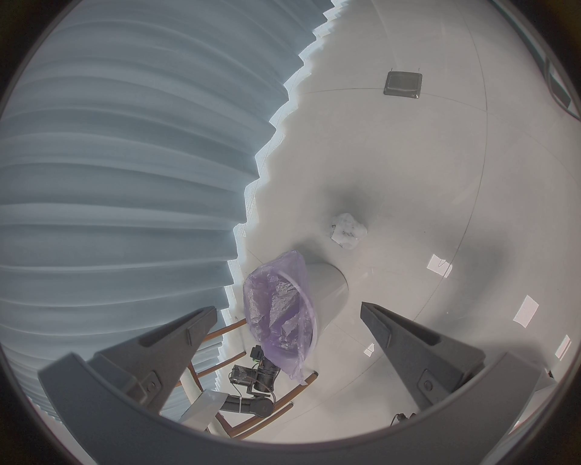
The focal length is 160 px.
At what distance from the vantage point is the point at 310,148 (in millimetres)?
540

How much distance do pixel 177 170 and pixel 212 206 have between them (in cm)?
20.7

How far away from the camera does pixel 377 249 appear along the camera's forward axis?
39.6 centimetres

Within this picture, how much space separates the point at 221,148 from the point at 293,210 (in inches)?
15.08

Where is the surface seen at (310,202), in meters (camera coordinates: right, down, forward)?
(0.071, -0.100, 0.533)

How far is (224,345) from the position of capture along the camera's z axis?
1.02m

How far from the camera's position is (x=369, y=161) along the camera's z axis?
1.345 feet

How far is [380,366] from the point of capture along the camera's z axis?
0.33 metres

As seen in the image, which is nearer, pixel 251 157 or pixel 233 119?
pixel 233 119

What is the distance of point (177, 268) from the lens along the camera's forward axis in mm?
645

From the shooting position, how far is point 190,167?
1.662 ft

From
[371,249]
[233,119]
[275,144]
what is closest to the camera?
[371,249]

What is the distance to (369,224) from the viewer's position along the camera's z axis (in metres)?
0.41

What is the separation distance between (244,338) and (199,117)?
1115 millimetres

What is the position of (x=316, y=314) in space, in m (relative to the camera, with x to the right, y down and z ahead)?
(0.050, 0.150, 0.267)

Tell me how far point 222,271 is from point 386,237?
78.9cm

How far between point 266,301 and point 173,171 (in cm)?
55.3

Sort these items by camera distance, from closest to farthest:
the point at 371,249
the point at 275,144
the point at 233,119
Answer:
the point at 371,249, the point at 233,119, the point at 275,144

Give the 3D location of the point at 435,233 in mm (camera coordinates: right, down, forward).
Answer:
(351, 2, 296)

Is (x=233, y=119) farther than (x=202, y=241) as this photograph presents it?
No

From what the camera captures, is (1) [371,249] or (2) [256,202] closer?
(1) [371,249]

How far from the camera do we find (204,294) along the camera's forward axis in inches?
28.43

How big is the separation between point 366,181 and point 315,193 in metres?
0.17
